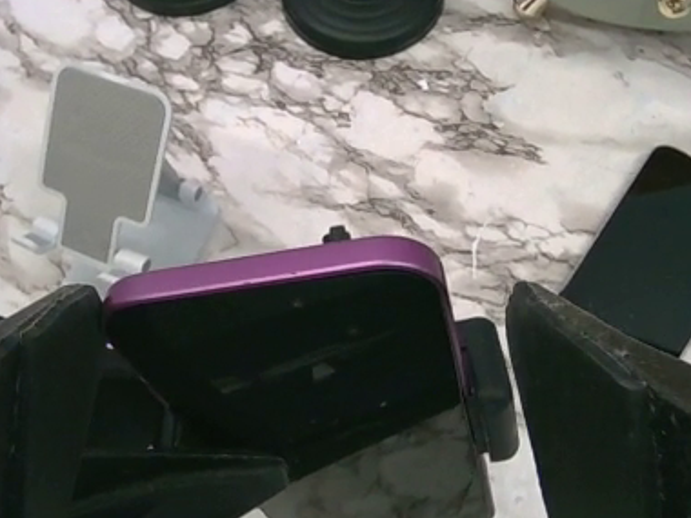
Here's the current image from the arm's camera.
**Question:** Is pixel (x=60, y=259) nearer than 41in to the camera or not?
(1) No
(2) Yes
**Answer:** 2

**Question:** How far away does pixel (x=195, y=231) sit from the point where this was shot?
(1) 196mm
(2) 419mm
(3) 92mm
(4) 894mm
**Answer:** 2

